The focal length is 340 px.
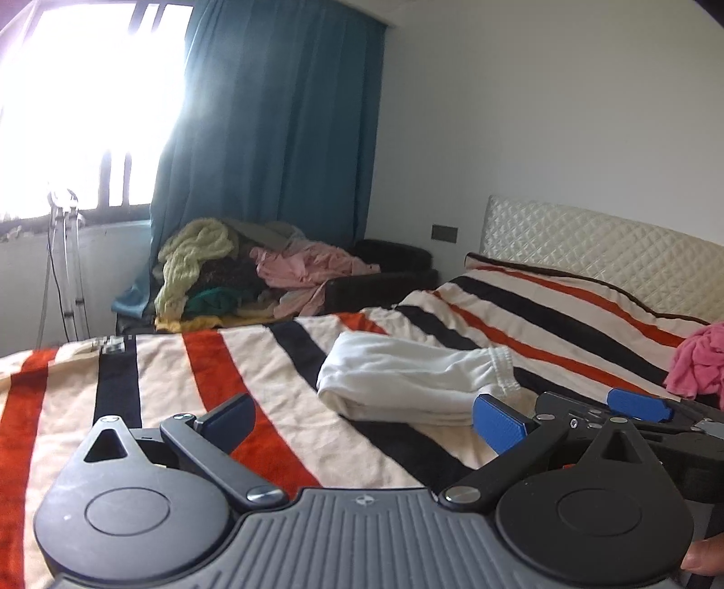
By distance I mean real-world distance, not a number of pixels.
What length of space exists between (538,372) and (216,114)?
1.855 meters

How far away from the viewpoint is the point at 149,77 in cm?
124.0

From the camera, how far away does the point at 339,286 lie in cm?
146.8

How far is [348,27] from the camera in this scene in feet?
5.524

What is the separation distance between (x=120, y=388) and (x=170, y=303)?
0.851m

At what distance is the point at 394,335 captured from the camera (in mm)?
920

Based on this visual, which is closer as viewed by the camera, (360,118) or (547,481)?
(547,481)

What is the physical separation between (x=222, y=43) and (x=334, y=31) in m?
0.791

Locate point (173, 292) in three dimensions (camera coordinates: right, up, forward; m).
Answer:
(-0.820, 0.101, 1.275)

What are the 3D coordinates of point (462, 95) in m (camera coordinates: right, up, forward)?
(0.546, 1.251, 1.564)

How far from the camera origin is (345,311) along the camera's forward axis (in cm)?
151.1

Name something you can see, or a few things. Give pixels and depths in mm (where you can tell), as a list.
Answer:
- pink garment (702, 363)
- striped bed (254, 363): 695 mm
- black couch (394, 263)
- folded white garment (407, 381): 584 mm
- padded headboard (588, 254): 1181 mm
- teal curtain (272, 136): 1699 mm

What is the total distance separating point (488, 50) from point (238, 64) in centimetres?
139.6

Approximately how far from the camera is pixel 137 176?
4.707 ft

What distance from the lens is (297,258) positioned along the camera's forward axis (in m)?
1.606

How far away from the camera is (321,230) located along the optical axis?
6.965 feet

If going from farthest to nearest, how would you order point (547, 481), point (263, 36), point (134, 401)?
1. point (263, 36)
2. point (134, 401)
3. point (547, 481)

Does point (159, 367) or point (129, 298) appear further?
point (129, 298)
